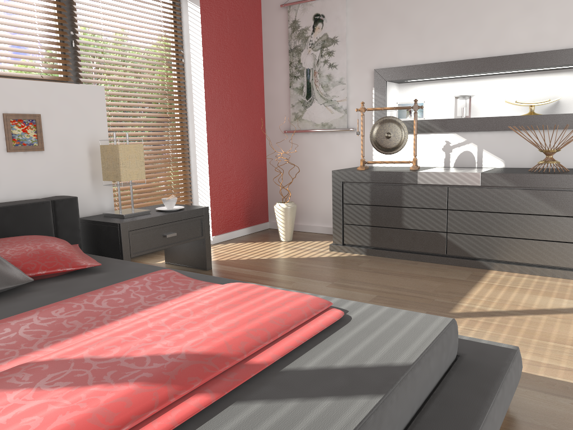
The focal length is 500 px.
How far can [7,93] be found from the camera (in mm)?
2583

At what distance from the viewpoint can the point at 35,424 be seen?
35.1 inches

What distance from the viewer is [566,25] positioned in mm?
3194

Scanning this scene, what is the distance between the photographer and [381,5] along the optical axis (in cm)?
385

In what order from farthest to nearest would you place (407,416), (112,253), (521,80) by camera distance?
(521,80), (112,253), (407,416)

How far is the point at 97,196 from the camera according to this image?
3068mm

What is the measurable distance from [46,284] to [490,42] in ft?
10.4

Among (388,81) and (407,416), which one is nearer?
(407,416)

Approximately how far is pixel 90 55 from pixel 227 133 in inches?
50.0

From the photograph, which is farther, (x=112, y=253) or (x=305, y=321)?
(x=112, y=253)

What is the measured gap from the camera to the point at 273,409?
1.02 metres

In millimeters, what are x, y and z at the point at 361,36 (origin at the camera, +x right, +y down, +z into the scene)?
(598, -1428, 3975)

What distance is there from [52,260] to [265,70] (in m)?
3.01

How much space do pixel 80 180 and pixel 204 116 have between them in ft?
4.24

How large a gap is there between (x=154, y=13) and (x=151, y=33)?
200 mm

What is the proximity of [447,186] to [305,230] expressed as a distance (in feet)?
5.22

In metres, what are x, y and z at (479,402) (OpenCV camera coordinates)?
(0.49, 0.47, 1.25)

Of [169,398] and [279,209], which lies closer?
[169,398]

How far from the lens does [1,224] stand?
2.42 meters

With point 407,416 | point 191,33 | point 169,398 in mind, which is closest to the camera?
point 169,398

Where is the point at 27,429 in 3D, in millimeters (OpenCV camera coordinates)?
(-458, 379, 878)

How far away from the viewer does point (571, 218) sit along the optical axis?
9.32 feet

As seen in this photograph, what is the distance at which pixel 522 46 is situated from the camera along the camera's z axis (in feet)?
11.0
